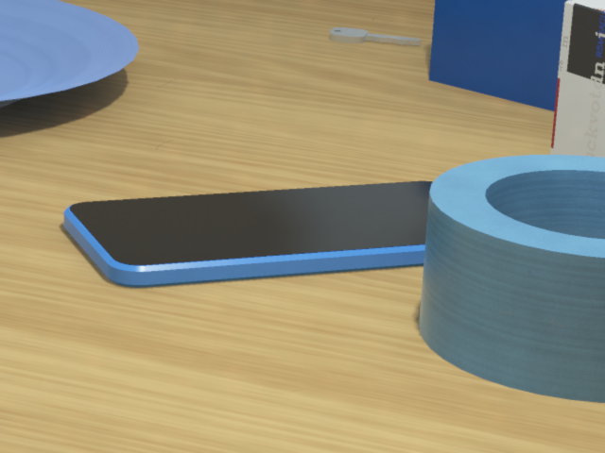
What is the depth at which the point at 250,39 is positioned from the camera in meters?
1.114

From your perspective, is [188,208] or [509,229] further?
[188,208]

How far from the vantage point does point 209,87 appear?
1016mm

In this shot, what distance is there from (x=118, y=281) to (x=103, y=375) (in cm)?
8.1

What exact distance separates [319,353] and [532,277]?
78 mm

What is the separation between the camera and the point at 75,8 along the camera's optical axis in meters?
1.067

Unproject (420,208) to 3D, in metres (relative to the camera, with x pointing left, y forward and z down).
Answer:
(-0.045, 0.828, -0.007)

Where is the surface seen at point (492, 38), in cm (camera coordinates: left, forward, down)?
(-9.1, 102.3, -9.0)

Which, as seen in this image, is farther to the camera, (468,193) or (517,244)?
(468,193)

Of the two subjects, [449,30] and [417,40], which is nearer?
[449,30]

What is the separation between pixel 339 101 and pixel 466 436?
38.3 cm

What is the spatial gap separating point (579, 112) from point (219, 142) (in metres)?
0.157

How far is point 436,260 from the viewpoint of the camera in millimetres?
701

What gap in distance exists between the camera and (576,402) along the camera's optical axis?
2.209ft

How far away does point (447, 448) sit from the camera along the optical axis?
2.080 feet

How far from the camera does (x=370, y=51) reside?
1103mm

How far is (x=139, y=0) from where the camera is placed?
1.186m
